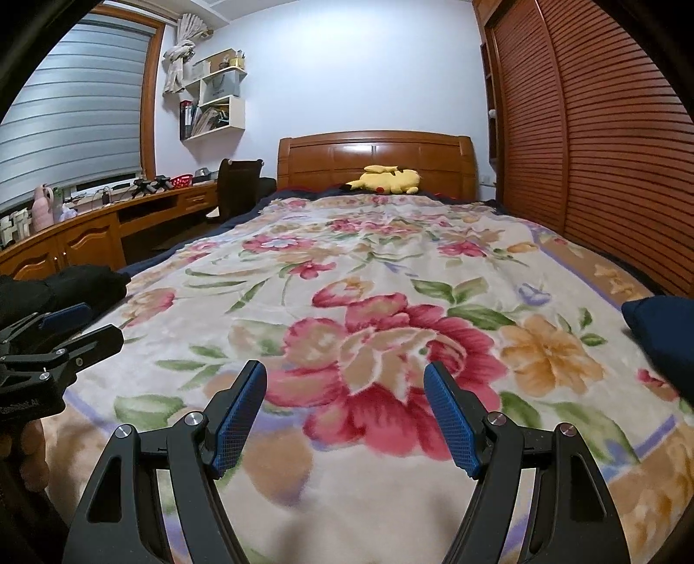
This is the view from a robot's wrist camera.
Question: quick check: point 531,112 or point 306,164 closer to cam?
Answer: Point 531,112

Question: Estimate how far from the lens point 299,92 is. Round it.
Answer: 1.9 m

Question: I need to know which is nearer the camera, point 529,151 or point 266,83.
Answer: Point 529,151

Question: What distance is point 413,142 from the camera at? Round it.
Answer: 1.9 m

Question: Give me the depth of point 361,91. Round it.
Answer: 1.8 m

